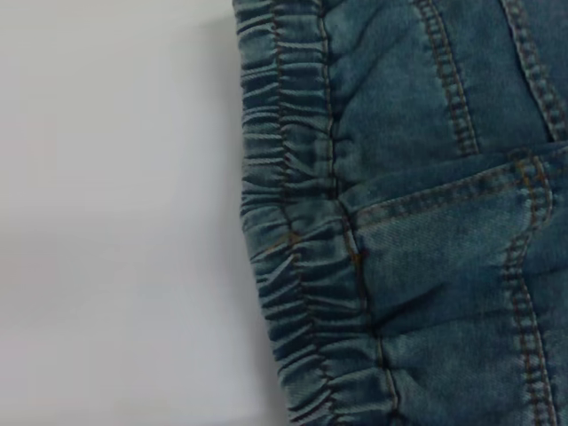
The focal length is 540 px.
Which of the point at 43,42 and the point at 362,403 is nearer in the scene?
the point at 362,403

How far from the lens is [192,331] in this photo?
0.239m

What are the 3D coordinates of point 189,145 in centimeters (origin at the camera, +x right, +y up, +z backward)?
(-4.3, 3.4, -26.4)

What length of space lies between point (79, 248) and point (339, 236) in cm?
12.2

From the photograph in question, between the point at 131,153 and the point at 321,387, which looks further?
the point at 131,153

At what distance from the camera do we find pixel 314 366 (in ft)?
0.720

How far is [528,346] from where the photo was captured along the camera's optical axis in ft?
0.739

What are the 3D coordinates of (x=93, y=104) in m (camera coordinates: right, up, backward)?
(-0.092, 0.056, -0.273)

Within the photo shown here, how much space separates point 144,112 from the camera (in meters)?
0.270

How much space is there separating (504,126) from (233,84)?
13.0 cm

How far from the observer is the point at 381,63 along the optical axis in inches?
10.14

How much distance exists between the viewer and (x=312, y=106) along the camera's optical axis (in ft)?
0.838

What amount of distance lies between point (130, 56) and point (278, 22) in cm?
7.9

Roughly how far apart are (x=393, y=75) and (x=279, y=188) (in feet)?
0.250

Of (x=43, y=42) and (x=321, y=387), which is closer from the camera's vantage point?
(x=321, y=387)

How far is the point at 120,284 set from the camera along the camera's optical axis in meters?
0.247

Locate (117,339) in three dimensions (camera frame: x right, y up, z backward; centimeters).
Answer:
(-7.1, -5.5, -24.0)

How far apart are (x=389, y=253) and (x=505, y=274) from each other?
0.172 feet

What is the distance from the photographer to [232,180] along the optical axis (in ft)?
0.847

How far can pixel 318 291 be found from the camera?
224mm

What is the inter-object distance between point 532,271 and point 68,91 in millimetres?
234
